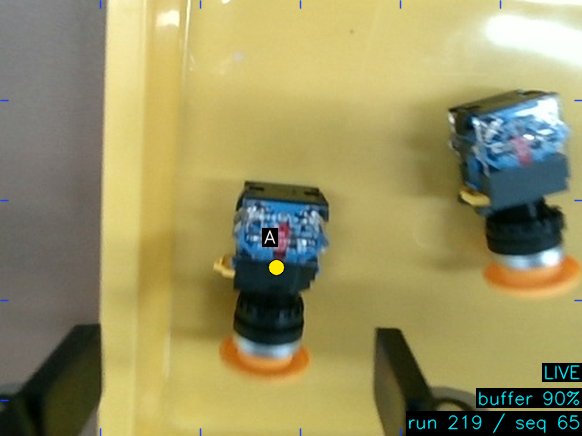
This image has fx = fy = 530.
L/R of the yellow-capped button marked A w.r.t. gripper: right
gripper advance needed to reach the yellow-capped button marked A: 4.4 cm
